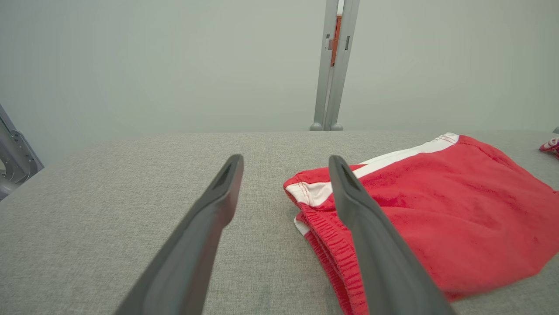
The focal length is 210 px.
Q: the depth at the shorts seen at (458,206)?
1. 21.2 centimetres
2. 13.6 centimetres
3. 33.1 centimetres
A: 1. 21.2 centimetres
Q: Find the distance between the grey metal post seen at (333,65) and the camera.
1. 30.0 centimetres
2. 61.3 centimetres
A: 2. 61.3 centimetres
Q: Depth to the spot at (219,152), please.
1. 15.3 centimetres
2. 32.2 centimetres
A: 2. 32.2 centimetres
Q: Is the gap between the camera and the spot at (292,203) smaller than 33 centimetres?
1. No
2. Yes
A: 2. Yes
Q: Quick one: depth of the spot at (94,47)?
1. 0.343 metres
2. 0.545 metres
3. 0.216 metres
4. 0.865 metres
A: 2. 0.545 metres
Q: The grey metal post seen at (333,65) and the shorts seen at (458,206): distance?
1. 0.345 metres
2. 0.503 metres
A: 2. 0.503 metres
